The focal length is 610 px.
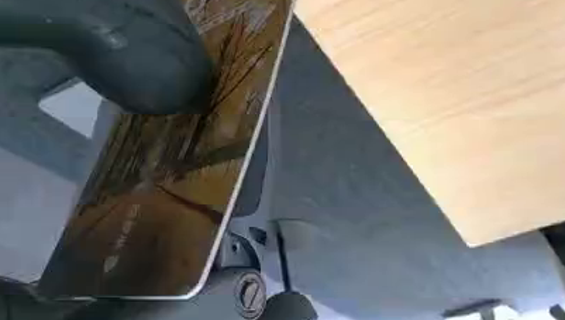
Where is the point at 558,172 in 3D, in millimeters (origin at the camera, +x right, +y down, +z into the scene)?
(197, 9, 477)

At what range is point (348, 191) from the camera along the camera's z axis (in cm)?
219.7

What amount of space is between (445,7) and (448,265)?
2868mm

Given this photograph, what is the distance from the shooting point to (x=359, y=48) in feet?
1.050

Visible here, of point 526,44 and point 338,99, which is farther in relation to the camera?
point 338,99

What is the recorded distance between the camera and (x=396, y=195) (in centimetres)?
228.5

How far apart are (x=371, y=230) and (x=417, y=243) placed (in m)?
0.286

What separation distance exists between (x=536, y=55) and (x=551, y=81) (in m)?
0.031

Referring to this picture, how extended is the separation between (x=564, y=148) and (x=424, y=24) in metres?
0.186

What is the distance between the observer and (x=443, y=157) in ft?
1.402

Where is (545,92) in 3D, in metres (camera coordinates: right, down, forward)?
(0.151, -0.040, 0.383)

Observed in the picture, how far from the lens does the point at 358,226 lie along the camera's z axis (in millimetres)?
2485

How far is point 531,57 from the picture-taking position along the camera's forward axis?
35.3cm

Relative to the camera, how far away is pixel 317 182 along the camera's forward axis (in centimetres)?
210.5

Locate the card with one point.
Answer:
(188, 123)

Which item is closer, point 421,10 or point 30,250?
point 421,10

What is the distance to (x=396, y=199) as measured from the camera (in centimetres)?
231.6
